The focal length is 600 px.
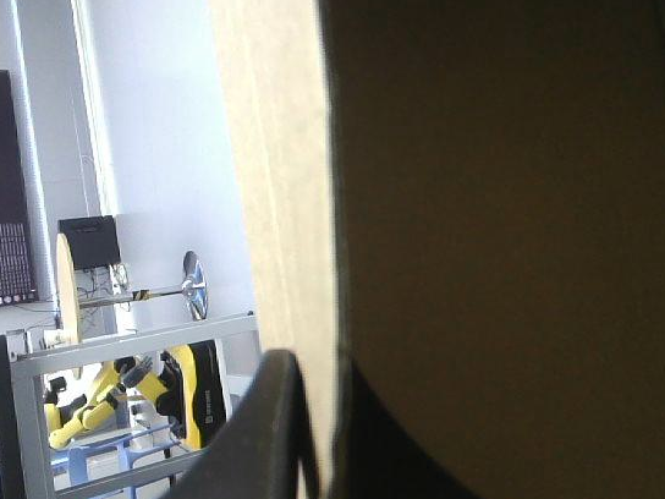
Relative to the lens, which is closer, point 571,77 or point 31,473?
point 571,77

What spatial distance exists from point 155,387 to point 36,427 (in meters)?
1.504

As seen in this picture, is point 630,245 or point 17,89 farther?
point 17,89

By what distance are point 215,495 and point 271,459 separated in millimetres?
10

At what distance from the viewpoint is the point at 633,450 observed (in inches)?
5.84

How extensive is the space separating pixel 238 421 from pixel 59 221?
12.516 ft

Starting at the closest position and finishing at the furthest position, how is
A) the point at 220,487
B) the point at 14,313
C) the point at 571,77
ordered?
the point at 220,487 → the point at 571,77 → the point at 14,313

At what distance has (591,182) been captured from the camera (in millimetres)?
150

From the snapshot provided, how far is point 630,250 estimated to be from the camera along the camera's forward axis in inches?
6.01

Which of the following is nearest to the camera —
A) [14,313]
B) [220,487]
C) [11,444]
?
[220,487]

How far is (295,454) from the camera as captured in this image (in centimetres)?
8.7

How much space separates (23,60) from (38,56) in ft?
0.286

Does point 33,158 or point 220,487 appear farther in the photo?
point 33,158

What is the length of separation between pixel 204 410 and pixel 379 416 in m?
2.790

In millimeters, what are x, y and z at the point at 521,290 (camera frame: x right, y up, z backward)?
(43, -9, -142)

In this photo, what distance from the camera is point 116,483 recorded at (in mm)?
1950

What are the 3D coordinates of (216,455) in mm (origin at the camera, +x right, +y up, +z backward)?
(-15, -27, -80)

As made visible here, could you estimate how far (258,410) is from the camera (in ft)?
0.300

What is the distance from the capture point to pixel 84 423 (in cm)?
288.3

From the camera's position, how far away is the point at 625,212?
0.153 meters

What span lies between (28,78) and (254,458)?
409.0 centimetres

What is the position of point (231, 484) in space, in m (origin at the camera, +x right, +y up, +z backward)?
(-0.012, -0.028, -0.072)

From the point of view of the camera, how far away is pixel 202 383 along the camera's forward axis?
2.714 metres
